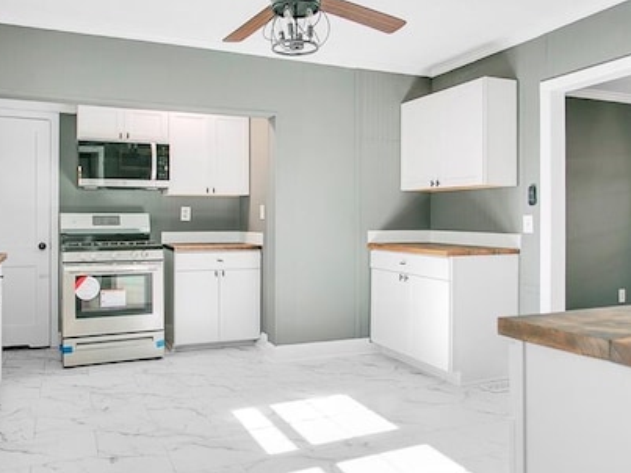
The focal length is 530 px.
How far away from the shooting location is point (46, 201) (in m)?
4.37

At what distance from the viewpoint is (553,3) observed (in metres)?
3.32

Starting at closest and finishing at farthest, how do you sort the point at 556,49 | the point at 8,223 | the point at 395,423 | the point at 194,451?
1. the point at 194,451
2. the point at 395,423
3. the point at 556,49
4. the point at 8,223

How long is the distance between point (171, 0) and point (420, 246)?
98.8 inches

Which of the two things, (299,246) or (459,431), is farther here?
(299,246)

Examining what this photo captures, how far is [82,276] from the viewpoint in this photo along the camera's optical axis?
154 inches

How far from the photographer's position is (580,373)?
1.12 metres

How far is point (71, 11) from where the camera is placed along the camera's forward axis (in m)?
3.13

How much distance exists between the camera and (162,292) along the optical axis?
4.21 metres

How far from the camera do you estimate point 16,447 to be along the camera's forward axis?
7.99ft

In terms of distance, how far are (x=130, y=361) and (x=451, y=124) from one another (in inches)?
121

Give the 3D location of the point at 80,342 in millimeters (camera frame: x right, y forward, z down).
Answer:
(-1787, 3867, 803)

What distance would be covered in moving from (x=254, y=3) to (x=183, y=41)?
83cm

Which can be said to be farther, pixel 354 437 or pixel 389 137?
pixel 389 137

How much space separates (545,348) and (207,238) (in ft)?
13.4

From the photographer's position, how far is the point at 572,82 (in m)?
3.55

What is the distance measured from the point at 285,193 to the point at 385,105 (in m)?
1.21

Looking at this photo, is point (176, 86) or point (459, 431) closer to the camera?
point (459, 431)

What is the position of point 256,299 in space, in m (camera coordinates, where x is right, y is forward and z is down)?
(-0.53, 4.58, 0.55)

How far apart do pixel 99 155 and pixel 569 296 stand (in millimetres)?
4287

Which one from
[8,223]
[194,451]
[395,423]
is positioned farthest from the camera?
[8,223]

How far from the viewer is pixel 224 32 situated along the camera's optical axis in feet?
11.8

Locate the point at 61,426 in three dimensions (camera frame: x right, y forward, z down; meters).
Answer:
(-1.35, 2.70, 1.01)
